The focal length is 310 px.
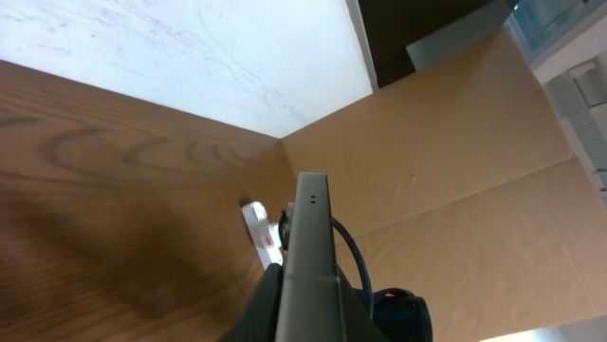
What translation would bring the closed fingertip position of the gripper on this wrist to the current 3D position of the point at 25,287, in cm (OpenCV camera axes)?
(-24.2, 6.7, 16.9)

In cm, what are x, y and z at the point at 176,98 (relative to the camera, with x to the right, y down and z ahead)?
(-22.9, -13.0, 54.6)

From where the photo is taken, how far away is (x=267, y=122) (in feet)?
2.86

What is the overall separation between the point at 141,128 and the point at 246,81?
8.24 inches

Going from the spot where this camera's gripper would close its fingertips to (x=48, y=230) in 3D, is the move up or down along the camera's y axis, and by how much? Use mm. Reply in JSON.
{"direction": "down", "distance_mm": 24}

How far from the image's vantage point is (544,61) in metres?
2.29

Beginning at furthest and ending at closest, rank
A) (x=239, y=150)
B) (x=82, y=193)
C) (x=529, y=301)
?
(x=529, y=301)
(x=239, y=150)
(x=82, y=193)

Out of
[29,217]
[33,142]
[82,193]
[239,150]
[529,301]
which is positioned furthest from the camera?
[529,301]

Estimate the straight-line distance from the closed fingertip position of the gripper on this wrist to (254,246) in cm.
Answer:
57.3

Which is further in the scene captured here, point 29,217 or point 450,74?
point 450,74

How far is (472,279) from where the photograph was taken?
88.6cm

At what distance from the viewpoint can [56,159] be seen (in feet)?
1.09

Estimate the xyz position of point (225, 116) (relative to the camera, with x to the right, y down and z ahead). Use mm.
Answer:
(-186, -127, 712)

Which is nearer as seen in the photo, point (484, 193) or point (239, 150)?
point (239, 150)

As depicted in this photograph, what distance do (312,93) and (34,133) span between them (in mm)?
581

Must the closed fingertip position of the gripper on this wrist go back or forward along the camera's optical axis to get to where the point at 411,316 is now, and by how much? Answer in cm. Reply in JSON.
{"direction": "forward", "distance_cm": 17.2}

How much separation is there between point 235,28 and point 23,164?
0.29 meters

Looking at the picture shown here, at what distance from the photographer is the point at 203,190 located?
0.56 meters

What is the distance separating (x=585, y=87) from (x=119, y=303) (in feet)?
11.97

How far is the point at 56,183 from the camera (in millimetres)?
323

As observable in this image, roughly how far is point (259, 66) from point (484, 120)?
682mm

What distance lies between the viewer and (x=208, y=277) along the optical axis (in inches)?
18.77

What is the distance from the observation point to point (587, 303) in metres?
0.79

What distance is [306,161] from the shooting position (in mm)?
1071

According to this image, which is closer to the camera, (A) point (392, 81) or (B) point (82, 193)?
(B) point (82, 193)

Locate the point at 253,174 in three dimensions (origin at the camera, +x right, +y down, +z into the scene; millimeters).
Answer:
(-132, 8, 784)

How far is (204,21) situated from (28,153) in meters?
0.24
